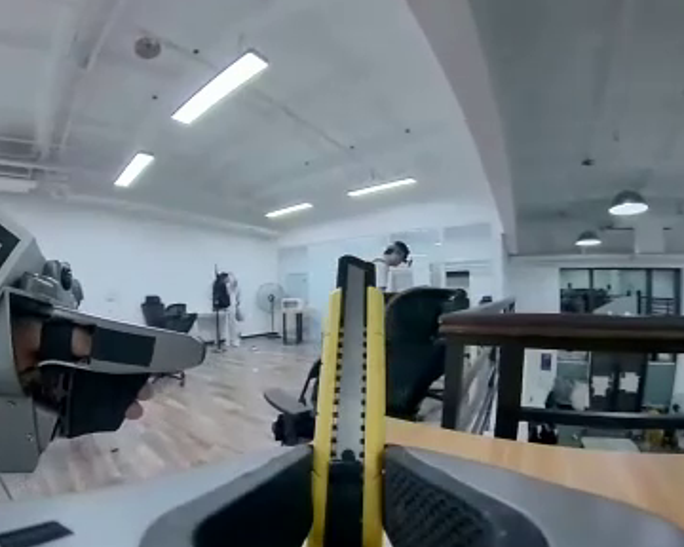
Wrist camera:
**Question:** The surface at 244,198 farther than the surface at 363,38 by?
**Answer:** 3.44 m

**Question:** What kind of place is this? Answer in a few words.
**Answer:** A large indoor office or workshop

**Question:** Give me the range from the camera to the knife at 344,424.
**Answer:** 0.10 m

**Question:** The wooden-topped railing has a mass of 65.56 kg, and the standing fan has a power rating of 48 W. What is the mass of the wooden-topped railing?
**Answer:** The wooden-topped railing has a mass of 65.56 kg.

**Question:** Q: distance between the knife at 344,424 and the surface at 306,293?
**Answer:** 5.63 m

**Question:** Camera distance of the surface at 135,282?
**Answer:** 4.33 m

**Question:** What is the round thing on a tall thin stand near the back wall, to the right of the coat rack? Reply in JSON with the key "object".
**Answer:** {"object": "fan"}

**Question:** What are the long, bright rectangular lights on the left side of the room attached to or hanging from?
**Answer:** The long lights are up at the ceiling.

